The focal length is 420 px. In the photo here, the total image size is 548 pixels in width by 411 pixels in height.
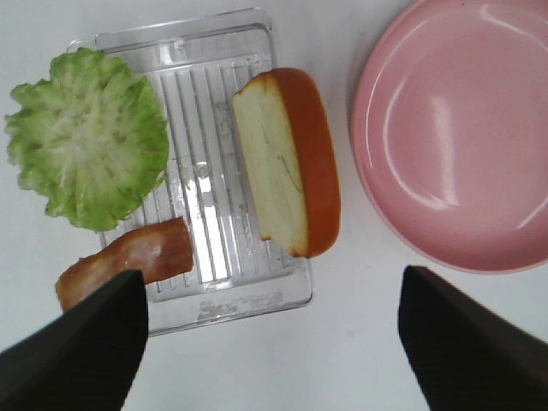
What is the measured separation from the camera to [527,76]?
0.326 metres

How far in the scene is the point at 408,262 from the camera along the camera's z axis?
338 mm

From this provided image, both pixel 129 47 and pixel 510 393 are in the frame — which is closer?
pixel 510 393

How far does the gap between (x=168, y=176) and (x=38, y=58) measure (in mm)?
127

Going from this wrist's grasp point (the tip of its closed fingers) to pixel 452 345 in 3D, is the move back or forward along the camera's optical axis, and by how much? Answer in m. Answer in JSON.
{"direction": "back", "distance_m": 0.029}

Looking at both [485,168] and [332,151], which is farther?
[485,168]

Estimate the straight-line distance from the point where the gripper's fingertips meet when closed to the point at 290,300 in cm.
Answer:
22.3

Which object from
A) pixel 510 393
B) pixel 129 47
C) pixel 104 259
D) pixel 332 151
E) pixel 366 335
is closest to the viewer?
pixel 510 393

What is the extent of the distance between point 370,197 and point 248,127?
0.104m

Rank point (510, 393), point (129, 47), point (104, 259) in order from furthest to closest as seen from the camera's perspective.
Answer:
point (129, 47), point (104, 259), point (510, 393)

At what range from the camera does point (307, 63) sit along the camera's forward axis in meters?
0.324

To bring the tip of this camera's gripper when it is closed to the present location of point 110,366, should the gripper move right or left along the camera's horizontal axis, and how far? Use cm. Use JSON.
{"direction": "left", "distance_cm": 3.6}

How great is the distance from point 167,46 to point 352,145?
157 mm

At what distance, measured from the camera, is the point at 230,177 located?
326 mm

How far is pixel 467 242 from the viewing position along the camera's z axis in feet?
1.075

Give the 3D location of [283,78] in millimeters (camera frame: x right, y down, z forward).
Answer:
(5, -51, 200)

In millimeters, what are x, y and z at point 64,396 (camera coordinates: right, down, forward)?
(-37, 37, 75)

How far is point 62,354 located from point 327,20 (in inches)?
11.90

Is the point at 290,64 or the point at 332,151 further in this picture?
the point at 290,64

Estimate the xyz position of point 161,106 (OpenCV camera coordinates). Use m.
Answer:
(-0.084, -0.060, 0.320)

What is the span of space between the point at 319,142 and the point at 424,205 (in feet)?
0.564

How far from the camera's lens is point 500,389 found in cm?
7.4

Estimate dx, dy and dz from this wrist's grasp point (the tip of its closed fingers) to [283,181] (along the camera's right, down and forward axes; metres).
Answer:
(0.006, -0.035, 0.100)

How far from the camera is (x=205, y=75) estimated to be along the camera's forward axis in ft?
1.051

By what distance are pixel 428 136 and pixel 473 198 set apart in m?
0.060

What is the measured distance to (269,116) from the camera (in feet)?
0.726

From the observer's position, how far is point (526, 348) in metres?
0.078
